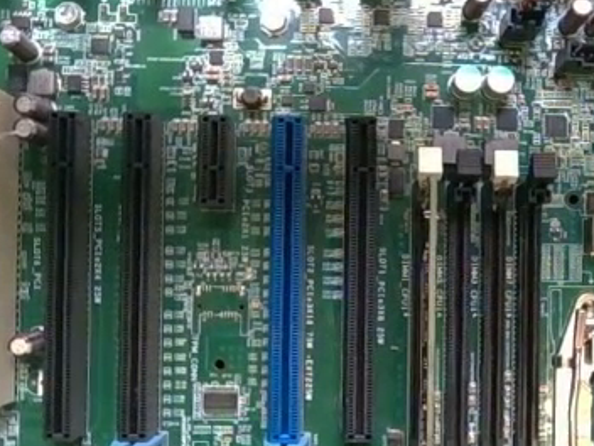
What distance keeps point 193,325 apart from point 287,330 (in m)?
0.03

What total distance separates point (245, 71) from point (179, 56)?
0.064 feet

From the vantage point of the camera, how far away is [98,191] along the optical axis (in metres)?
0.20

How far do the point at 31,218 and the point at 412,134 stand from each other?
0.369ft

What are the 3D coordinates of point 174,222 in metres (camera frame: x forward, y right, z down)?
(0.198, -0.035, 0.000)

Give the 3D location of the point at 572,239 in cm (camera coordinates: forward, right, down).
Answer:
(18.9, 8.2, 0.5)

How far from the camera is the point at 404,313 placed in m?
0.19

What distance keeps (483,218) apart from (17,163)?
0.13 meters

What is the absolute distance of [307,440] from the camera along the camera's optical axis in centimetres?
18.9

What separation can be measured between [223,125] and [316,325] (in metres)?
0.06

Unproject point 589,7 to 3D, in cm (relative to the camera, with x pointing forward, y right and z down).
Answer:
(18.2, 8.2, -6.1)

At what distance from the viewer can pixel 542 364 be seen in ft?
0.61

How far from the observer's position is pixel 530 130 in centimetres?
19.3

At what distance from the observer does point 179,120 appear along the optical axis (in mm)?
200

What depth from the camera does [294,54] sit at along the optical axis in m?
0.20

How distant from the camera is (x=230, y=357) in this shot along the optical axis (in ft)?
0.64

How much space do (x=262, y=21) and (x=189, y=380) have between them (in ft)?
0.35

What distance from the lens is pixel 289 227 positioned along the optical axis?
0.19m
